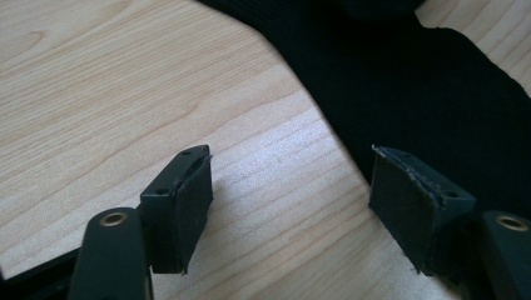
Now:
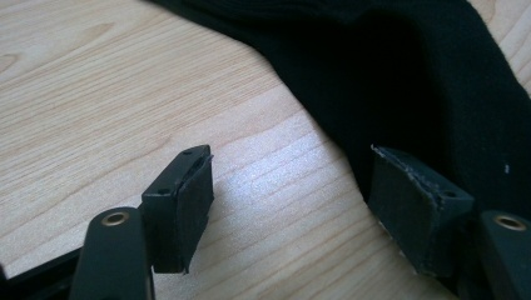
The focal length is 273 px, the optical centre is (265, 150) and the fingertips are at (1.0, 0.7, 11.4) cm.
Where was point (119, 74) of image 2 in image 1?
[142, 48]
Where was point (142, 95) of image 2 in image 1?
[166, 67]
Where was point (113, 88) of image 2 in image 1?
[137, 61]
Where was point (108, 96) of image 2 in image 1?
[133, 69]
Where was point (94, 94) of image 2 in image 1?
[120, 67]
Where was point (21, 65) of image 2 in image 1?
[48, 42]
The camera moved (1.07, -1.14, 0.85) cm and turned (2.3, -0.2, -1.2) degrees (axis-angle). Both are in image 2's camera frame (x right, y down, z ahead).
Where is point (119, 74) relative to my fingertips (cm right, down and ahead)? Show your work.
In image 1: (142, 48)
Lens distortion: small
With the camera's turn undone = (142, 48) rotated by (-2.3, 0.2, 1.2) degrees = (147, 58)
Shift in x = 147 - 119 = 28 px
Pixels from centre = 147 - 265 = -118 px
Depth = (focal length * move right - pixels from centre * move ahead) / shift = (273 * 1.07 - (-118) * 0.85) / 28 = (292.11 - (-100.3)) / 28 = 392.41 / 28 = 14.0 cm
Right of the camera = (x - centre x) * depth / focal length = (119 - 265) * 14.0 / 273 = -7.5 cm
Down from the camera = (y - centre y) * depth / focal length = (74 - 150) * 14.0 / 273 = -3.9 cm
Offset = (right, down, depth) - fingertips = (-7.5, -3.9, 14.0) - (1.0, 0.7, 11.4) = (-8.5, -4.6, 2.6) cm
Between the fingers? no
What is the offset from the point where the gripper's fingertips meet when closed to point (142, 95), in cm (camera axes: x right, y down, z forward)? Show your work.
In image 1: (166, 67)
Lens distortion: small
With the camera's turn undone = (166, 67) rotated by (-2.3, 0.2, 1.2) degrees = (170, 77)
Shift in x = 170 - 142 = 28 px
Pixels from centre = 170 - 265 = -95 px
Depth = (focal length * move right - pixels from centre * move ahead) / shift = (273 * 1.07 - (-95) * 0.85) / 28 = (292.11 - (-80.75)) / 28 = 372.86 / 28 = 13.3 cm
Right of the camera = (x - centre x) * depth / focal length = (142 - 265) * 13.3 / 273 = -6.0 cm
Down from the camera = (y - centre y) * depth / focal length = (95 - 150) * 13.3 / 273 = -2.7 cm
Offset = (right, down, depth) - fingertips = (-6.0, -2.7, 13.3) - (1.0, 0.7, 11.4) = (-7.0, -3.4, 1.9) cm
Between the fingers? no
